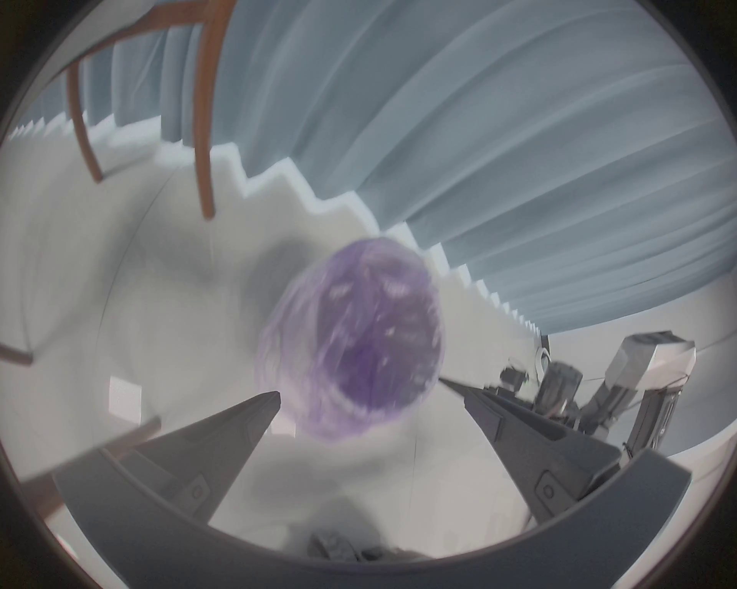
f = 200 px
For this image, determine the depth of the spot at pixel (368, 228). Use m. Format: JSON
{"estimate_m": 0.62}
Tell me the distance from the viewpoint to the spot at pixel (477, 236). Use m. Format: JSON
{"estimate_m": 0.64}
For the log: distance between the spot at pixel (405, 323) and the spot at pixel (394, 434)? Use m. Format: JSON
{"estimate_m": 0.39}
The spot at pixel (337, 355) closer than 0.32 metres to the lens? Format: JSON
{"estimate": true}
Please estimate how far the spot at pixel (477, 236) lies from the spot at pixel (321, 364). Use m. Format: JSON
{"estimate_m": 0.68}
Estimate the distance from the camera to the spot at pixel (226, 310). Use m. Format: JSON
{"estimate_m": 0.34}
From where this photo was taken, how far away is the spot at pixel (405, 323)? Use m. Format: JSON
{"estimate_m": 0.28}
